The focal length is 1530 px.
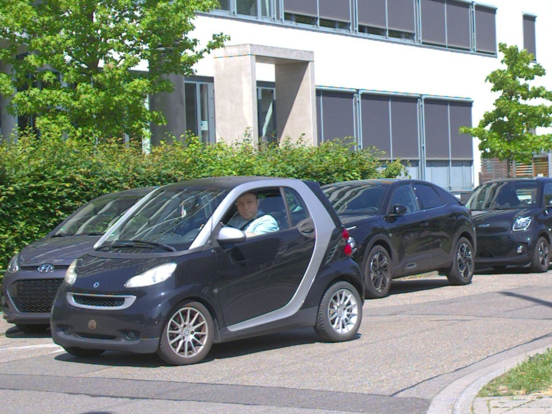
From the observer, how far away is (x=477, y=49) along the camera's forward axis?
47514mm

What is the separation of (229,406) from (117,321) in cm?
330

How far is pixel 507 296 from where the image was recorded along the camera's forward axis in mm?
17234

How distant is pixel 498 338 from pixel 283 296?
1908 mm

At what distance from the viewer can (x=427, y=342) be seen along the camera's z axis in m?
12.8

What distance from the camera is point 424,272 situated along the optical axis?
22.1 meters

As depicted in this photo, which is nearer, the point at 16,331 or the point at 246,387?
the point at 246,387

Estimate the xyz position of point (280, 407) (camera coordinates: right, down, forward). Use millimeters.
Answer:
(24, 1243, 9560)

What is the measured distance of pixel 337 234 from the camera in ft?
45.8

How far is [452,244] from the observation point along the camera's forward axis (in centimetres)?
2074

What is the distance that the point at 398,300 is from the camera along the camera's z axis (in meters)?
16.9

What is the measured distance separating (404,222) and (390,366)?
8.25 m

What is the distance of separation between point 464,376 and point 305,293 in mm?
2969

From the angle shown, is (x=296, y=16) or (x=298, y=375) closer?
(x=298, y=375)

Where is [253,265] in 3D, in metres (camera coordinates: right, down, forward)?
(-0.19, 0.50, 13.21)

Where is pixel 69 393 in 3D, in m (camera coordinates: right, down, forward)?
(-1.41, 1.26, 10.48)

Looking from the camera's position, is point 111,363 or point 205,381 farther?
point 111,363

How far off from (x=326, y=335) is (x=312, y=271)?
23.0 inches

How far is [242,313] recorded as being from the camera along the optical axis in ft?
43.2

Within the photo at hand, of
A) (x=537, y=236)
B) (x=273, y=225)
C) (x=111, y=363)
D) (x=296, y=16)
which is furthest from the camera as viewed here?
(x=296, y=16)

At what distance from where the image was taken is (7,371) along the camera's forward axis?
38.5 ft

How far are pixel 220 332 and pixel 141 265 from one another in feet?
2.95

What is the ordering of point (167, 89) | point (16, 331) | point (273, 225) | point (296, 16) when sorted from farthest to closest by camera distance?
point (296, 16), point (167, 89), point (16, 331), point (273, 225)
